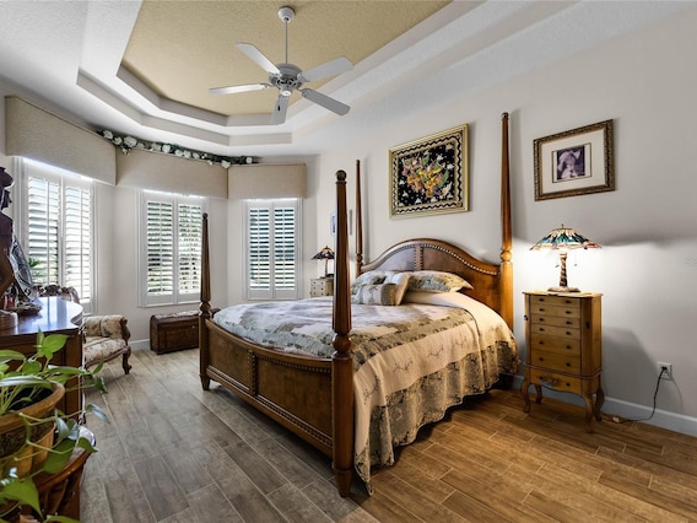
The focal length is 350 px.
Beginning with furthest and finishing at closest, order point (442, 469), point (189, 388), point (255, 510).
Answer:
point (189, 388)
point (442, 469)
point (255, 510)

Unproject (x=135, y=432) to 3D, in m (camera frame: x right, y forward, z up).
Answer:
(-1.52, 2.43, -1.22)

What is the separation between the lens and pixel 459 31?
2.89 meters

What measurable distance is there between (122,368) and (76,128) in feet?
9.04

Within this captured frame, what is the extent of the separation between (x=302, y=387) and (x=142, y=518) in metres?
0.97

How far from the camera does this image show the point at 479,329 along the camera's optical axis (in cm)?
295

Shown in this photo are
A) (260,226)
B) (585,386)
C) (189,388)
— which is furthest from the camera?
(260,226)

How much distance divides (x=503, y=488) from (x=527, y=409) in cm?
106

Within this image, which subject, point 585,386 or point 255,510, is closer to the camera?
point 255,510

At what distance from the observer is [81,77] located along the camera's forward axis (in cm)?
329

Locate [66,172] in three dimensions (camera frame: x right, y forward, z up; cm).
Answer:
(-326, 391, 103)

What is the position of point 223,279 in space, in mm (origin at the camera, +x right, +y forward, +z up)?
(-2044, 5612, -289)

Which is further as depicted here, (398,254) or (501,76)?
(398,254)

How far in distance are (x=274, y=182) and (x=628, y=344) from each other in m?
4.71

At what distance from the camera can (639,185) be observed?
2.69 m

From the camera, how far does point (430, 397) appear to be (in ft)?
7.72

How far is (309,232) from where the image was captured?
5.60 meters

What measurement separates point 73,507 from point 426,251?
3.54m

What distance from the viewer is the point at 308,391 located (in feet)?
6.81

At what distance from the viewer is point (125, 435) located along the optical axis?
239cm

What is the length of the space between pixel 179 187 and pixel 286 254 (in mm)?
1861

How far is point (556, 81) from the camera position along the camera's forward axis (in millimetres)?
3108

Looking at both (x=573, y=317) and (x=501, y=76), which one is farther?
(x=501, y=76)
